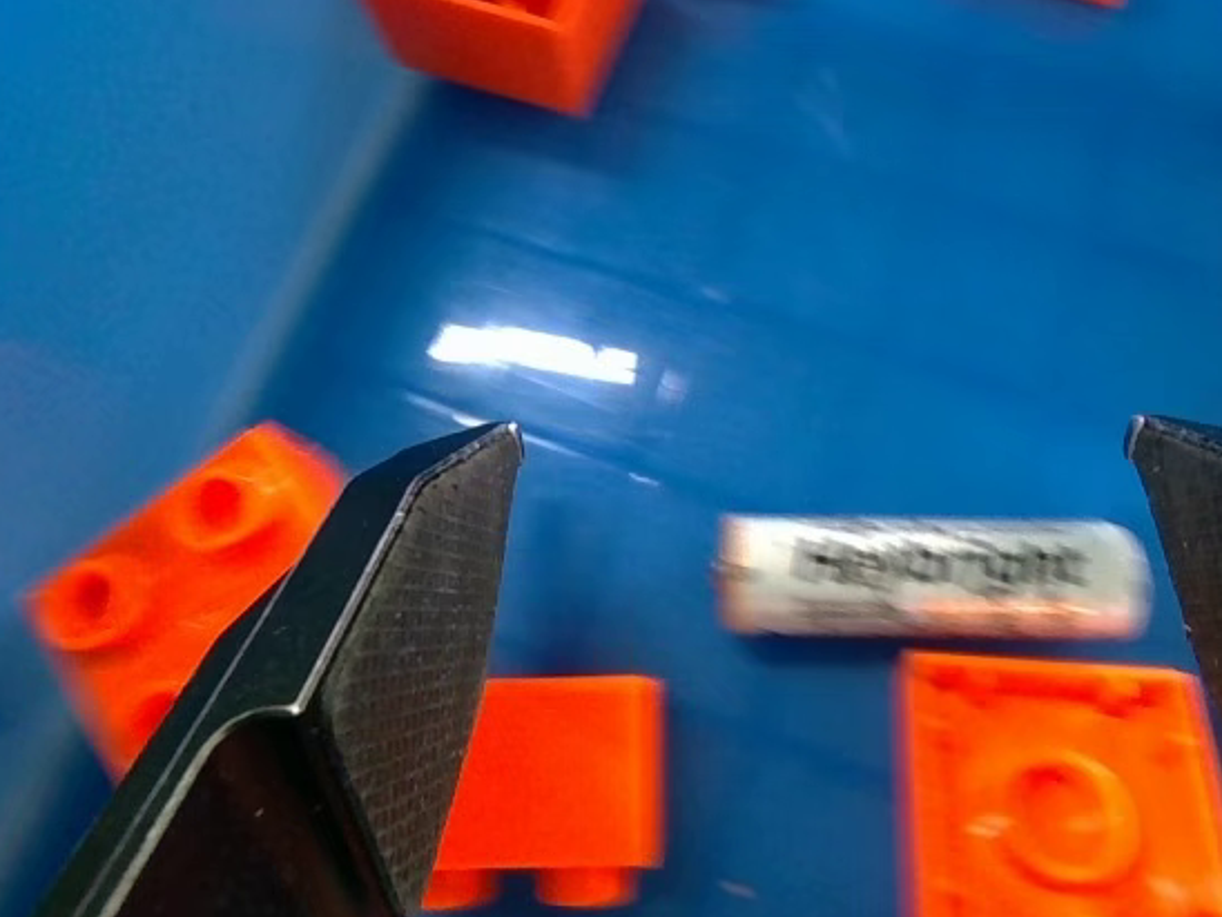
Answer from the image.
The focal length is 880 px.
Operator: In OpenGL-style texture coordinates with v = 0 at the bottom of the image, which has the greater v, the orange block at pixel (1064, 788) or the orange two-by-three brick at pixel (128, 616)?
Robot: the orange two-by-three brick
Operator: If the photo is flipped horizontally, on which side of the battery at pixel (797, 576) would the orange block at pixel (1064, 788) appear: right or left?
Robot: left
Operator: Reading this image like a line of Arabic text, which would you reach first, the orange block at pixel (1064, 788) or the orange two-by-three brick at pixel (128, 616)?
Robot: the orange block
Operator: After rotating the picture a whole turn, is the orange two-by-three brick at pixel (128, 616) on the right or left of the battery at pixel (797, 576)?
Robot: left
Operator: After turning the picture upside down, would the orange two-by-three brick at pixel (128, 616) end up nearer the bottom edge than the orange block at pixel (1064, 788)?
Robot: yes
